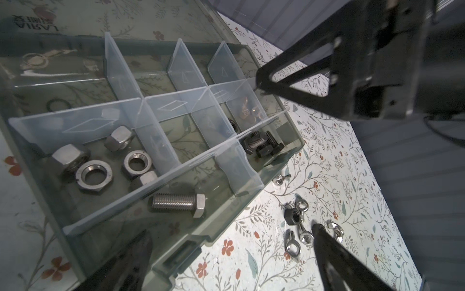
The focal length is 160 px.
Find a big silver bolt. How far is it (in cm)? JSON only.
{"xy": [163, 201], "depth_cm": 15.4}
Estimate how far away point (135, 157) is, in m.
0.159
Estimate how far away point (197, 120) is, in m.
0.217
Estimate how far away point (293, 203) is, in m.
0.285
